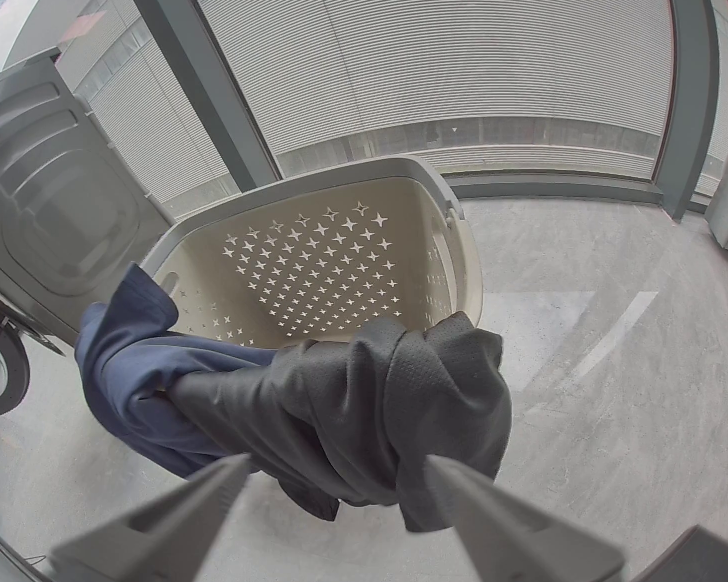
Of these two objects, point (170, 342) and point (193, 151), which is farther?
point (193, 151)

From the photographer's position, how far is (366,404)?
123 mm

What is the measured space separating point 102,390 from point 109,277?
417 millimetres

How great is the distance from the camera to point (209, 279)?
38.7 centimetres

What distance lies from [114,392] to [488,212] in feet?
3.013

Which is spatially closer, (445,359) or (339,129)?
(445,359)

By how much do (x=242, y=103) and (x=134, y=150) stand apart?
55.3 centimetres

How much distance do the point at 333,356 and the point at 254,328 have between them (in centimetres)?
40.9

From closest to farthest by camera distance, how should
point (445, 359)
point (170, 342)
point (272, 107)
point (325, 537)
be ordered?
1. point (445, 359)
2. point (170, 342)
3. point (325, 537)
4. point (272, 107)

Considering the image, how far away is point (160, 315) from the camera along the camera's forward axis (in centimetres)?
22.0

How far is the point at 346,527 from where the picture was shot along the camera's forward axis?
12.30 inches

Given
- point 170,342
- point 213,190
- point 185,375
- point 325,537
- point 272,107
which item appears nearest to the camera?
point 185,375

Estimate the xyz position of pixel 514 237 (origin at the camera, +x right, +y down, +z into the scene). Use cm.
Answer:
(41.5, -15.6, 67.7)

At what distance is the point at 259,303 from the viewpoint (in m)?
0.474

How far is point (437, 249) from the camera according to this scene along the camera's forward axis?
0.878ft

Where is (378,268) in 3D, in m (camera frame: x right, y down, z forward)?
(0.023, -0.035, 0.407)

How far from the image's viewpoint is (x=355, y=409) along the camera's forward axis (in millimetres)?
124

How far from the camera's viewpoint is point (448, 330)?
0.385 ft

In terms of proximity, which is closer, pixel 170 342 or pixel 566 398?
pixel 170 342

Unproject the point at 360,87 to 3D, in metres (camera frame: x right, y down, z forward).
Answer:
(0.005, -0.608, 0.677)

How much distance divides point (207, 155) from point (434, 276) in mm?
971

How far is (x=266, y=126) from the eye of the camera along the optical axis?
0.768 metres

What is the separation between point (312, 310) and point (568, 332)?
0.526 m
